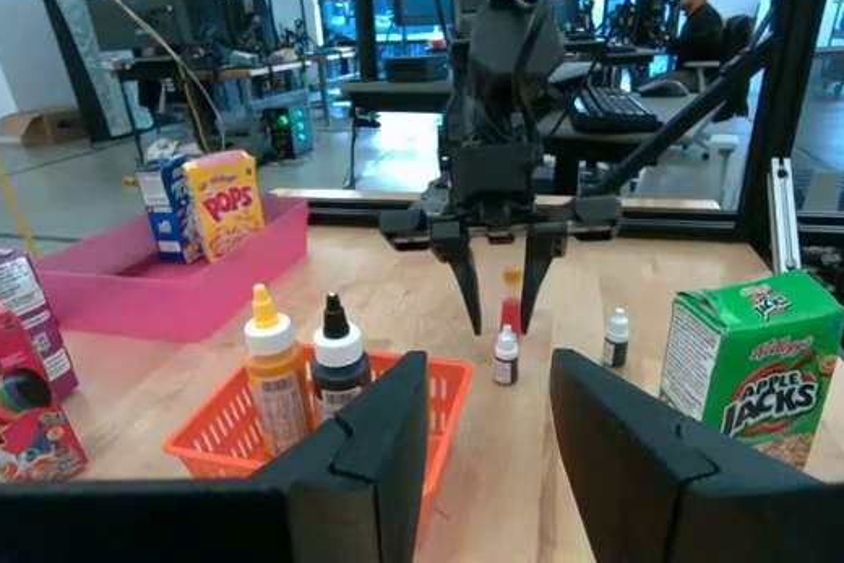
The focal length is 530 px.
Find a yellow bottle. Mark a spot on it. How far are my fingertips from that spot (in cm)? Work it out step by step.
Where the fingertips would meet: at (486, 368), depth ≈ 11.0 cm
Yellow bottle: at (276, 362), depth ≈ 31.1 cm
Forward = object depth - fingertip depth = 31.1 - 11.0 = 20.1 cm
Right of the fingertips ≈ -10.5 cm
Down from the fingertips ≈ 3.2 cm
Distance = √(forward² + right² + down²) = √(20.1² + (-10.5)² + 3.2²) = 22.9 cm
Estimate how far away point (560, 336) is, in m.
0.473
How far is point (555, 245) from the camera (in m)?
0.392
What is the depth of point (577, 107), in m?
1.018
